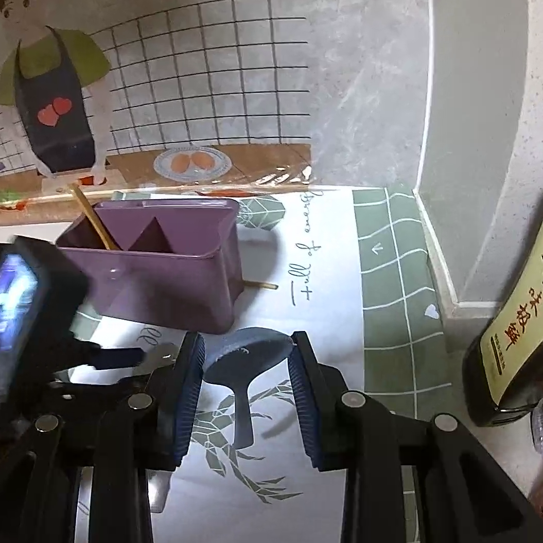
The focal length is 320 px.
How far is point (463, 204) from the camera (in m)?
0.24
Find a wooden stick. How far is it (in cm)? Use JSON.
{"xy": [74, 188], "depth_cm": 32.7}
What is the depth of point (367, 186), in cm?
39.7
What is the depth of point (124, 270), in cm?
28.5
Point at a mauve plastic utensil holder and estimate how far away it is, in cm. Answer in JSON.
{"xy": [174, 274], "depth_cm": 27.3}
